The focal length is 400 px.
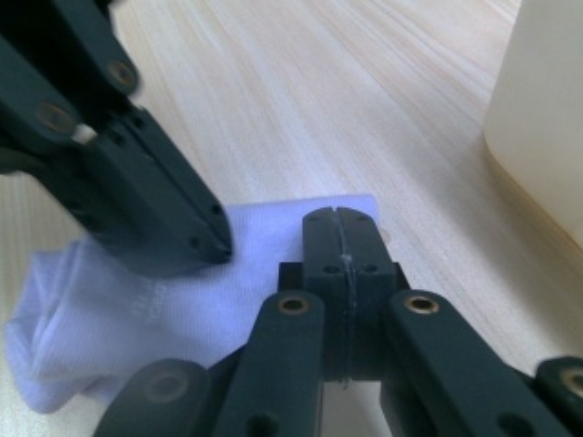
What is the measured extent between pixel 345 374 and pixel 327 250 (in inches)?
0.91

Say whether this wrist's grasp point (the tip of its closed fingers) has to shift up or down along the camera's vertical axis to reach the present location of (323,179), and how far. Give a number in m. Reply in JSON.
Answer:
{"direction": "up", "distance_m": 0.021}

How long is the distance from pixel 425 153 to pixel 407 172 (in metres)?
0.011

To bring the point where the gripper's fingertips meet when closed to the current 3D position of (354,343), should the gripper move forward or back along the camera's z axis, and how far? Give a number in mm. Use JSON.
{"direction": "back", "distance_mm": 43}

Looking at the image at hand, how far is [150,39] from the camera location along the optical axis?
0.206 metres

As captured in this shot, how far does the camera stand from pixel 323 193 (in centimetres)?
14.4

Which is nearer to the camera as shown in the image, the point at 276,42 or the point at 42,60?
the point at 42,60

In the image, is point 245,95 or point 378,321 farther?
point 245,95

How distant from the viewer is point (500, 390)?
0.046 meters

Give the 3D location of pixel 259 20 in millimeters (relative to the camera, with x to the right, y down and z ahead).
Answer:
(-16, -101, 203)

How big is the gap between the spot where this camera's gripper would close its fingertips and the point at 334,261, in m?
0.044

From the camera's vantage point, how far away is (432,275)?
0.402ft

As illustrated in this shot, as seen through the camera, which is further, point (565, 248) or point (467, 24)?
point (467, 24)

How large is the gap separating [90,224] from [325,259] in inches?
2.00

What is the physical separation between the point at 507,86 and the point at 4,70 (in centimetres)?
12.6

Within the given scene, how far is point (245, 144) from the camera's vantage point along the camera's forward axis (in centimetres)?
16.0

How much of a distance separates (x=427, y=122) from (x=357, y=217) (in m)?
0.085

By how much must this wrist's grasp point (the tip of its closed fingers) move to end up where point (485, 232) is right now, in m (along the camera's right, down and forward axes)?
(0.052, -0.002, 0.016)

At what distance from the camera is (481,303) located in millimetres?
116

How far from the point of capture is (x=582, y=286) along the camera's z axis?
11.5cm

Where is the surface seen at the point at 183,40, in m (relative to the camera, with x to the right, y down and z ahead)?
(-0.055, -0.091, 0.202)

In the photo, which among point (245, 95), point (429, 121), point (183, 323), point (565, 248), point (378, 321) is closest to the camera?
point (378, 321)

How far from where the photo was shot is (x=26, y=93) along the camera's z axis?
6.4cm

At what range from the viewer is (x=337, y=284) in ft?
0.213

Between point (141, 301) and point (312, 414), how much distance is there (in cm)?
6.6

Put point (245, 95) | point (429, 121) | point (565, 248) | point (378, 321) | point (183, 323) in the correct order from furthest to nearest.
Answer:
point (245, 95)
point (429, 121)
point (565, 248)
point (183, 323)
point (378, 321)

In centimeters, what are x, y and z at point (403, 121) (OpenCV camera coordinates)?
(4.5, -3.9, 15.7)
